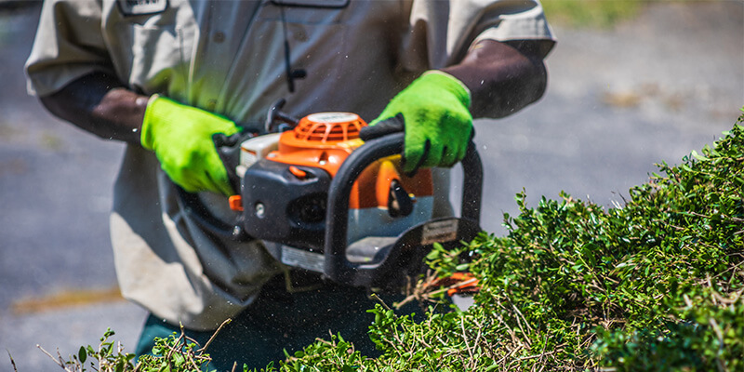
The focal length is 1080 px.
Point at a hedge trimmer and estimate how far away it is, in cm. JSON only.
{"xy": [339, 200], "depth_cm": 120.1}
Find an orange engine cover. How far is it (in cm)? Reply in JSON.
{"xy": [336, 148], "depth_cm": 125.9}
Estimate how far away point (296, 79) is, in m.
1.442
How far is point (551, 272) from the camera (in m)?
1.087
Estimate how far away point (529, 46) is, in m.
1.423
